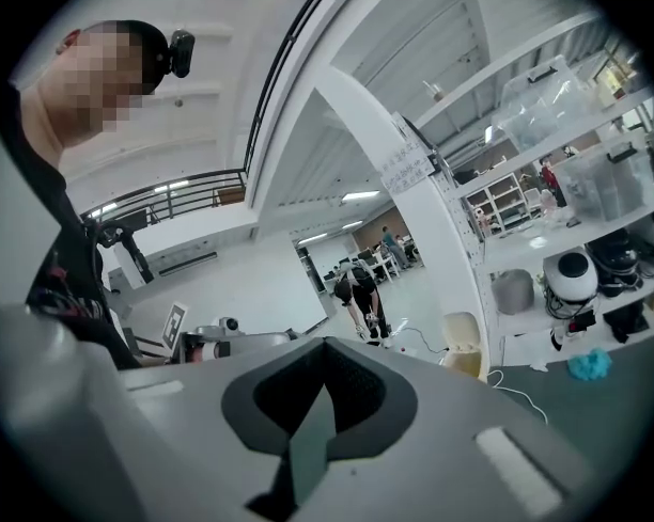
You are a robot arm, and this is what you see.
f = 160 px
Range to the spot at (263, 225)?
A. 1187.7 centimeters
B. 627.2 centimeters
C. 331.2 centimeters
C.
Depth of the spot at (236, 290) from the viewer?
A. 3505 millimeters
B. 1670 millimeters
A.
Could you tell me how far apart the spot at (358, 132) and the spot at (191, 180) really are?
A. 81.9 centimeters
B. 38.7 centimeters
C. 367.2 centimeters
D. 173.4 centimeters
C.
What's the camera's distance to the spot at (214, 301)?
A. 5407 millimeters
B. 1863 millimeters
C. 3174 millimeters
C.
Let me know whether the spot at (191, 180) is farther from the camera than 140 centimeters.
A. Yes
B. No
A.
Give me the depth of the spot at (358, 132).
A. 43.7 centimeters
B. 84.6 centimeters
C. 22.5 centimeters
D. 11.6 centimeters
B.
